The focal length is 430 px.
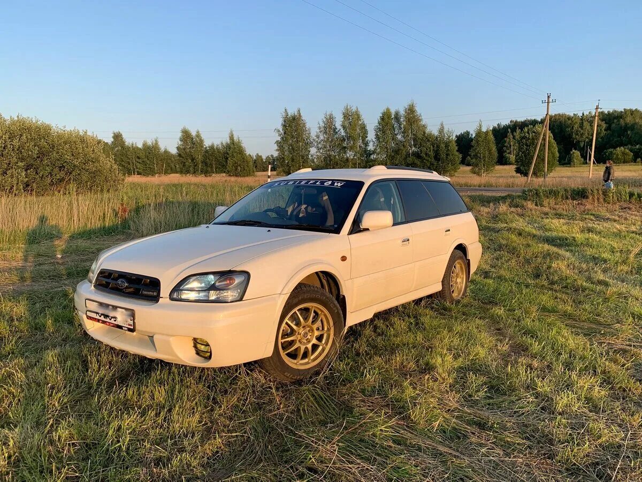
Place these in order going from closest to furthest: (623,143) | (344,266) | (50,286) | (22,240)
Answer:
1. (344,266)
2. (50,286)
3. (22,240)
4. (623,143)

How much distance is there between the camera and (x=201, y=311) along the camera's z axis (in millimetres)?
2770

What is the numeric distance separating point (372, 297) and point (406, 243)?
76 centimetres

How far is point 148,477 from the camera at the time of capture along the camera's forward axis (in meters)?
2.19

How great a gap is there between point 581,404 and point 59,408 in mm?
3505

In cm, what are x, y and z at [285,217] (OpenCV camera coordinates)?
(-35, -23, 420)

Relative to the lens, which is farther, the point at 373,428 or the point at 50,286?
the point at 50,286

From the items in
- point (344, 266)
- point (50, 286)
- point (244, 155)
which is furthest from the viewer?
point (244, 155)

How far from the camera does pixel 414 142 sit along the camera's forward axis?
4806 cm

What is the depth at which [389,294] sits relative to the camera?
425 cm

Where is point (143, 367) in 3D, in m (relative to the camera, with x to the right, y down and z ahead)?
(-1.41, 1.01, 3.42)

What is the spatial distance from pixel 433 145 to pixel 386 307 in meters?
44.8

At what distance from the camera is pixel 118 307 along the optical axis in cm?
304

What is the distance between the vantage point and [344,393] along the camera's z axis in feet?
10.2

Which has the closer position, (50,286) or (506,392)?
(506,392)

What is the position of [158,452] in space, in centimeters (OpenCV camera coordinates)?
(-89, 116, 236)

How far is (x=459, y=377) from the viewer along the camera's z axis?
3.41 metres

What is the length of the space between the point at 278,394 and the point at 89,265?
553 cm

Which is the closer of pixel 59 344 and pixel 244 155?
pixel 59 344

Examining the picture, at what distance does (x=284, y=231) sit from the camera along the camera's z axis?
12.4 ft

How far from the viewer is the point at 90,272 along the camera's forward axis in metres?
3.67

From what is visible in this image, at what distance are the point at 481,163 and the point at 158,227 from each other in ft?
141

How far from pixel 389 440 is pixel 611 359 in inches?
99.9
